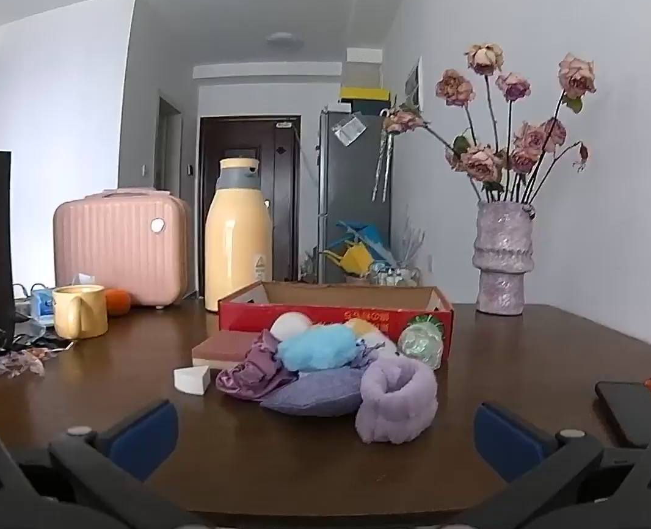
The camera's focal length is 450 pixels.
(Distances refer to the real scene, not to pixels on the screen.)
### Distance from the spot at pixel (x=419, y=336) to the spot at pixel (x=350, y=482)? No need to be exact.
0.3 m

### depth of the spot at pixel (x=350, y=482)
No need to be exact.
0.3 m

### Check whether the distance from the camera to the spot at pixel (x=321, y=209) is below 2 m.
No

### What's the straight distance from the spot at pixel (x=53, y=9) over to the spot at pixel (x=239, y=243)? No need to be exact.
3.4 m

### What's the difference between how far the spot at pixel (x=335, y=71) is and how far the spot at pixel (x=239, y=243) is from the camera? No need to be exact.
3.8 m

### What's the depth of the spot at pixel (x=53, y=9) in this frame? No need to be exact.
2.8 m

